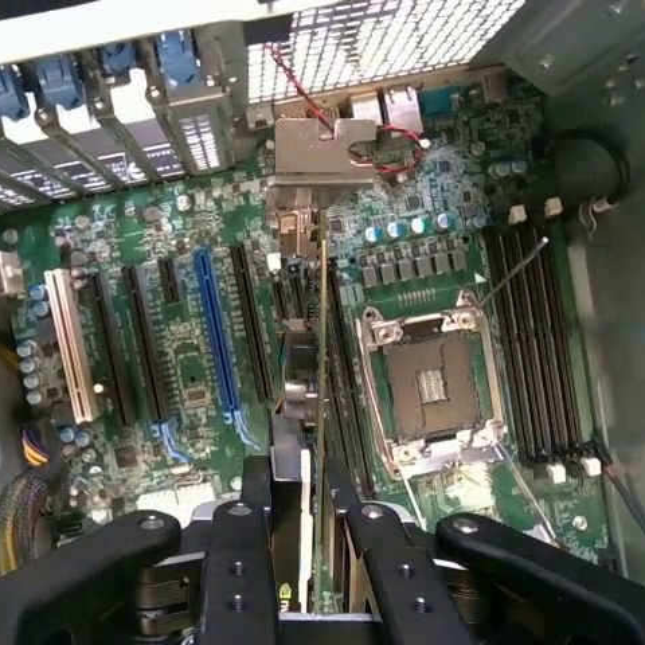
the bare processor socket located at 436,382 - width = 76 millimetres
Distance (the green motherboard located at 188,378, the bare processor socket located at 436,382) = 143 millimetres
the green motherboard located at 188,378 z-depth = 305 millimetres
